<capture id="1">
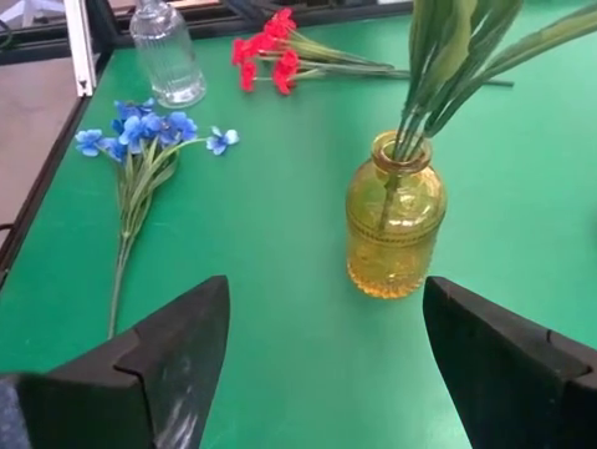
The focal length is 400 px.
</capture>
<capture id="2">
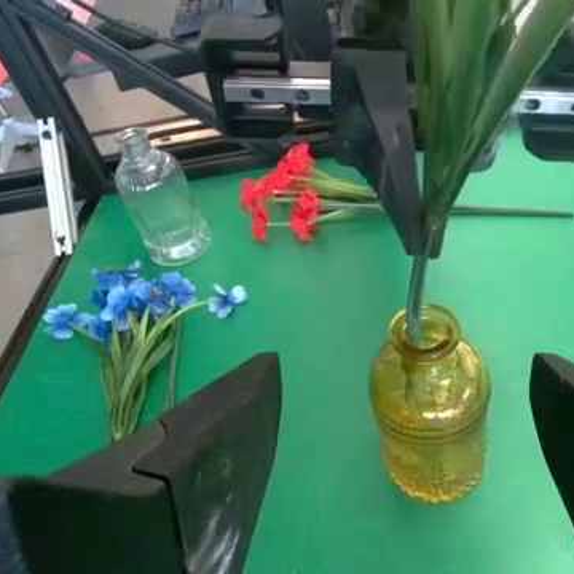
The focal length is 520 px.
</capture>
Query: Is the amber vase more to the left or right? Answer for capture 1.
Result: Right.
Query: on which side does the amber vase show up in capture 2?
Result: Right.
